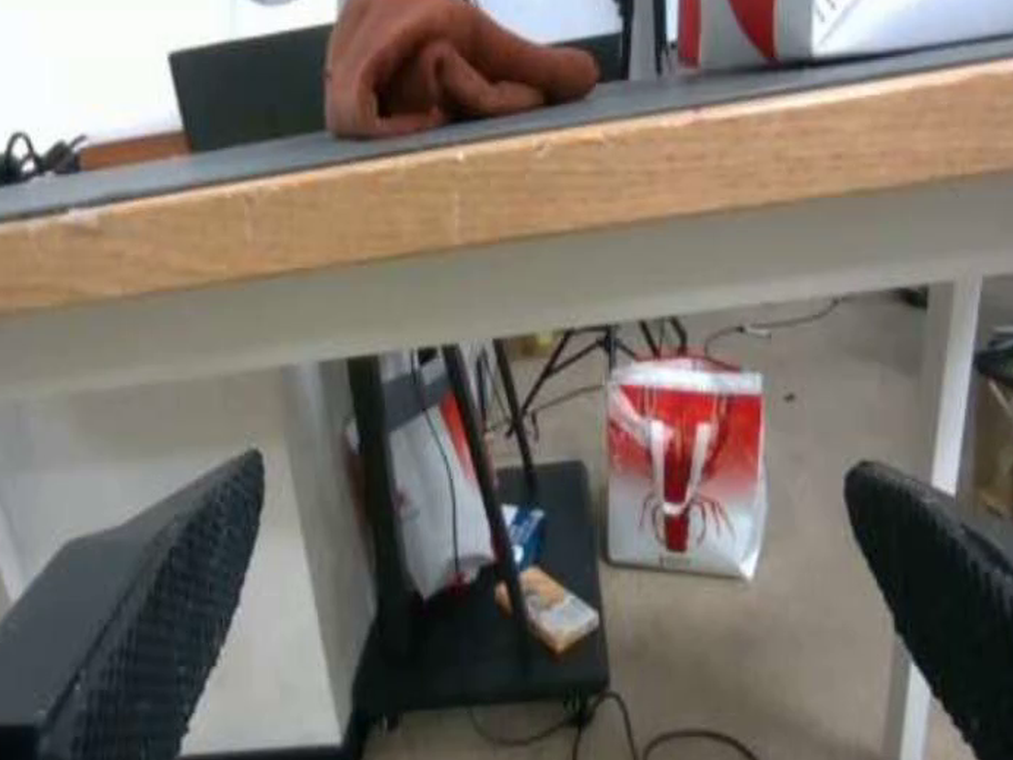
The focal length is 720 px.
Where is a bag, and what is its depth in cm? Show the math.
Pixel: (688, 500)
Opposite edges: (609, 467), (763, 467)
Size in the image = 763 - 609 = 154 px
True size: about 28.6 cm
Depth = focal length * true size / size in the image = 720 * 28.6 / 154 = 133.7 cm
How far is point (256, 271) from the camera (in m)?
0.251
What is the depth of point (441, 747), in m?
1.150
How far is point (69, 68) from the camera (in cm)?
95.8
